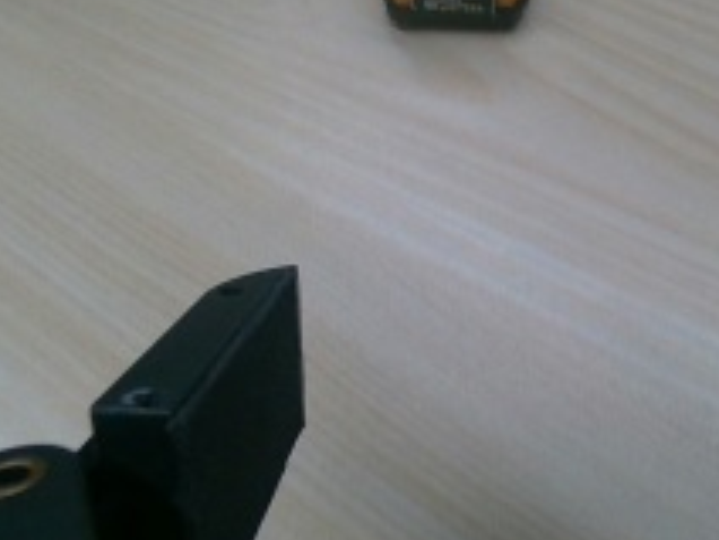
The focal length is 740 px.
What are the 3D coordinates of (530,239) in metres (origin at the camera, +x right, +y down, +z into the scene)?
(0.039, -0.007, 0.162)

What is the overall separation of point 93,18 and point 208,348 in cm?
16.6

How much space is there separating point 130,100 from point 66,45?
0.030 m

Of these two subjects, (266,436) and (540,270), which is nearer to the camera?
(266,436)

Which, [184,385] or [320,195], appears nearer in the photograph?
[184,385]

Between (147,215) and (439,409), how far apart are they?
0.082 m

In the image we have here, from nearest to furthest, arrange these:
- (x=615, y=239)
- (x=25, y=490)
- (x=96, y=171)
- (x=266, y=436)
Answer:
1. (x=25, y=490)
2. (x=266, y=436)
3. (x=615, y=239)
4. (x=96, y=171)

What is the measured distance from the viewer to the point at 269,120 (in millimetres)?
188

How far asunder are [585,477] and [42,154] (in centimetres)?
14.7

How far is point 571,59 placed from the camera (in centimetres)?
18.9

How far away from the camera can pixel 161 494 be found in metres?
0.071

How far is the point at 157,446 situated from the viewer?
6.9cm

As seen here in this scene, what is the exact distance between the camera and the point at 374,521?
5.29 inches

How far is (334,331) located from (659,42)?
11.9 cm

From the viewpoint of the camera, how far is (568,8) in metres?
0.200

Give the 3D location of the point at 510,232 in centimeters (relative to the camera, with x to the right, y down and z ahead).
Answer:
(3.4, -0.8, 16.3)

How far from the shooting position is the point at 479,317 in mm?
153

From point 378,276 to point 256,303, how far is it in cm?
7.4

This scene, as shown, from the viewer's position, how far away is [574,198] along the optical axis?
166 millimetres

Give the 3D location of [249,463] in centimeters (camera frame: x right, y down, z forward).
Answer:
(-1.2, 2.1, 8.4)

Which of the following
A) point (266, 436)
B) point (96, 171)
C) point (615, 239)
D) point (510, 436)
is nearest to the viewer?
point (266, 436)

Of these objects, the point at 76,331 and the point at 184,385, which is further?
the point at 76,331

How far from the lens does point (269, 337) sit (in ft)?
0.292
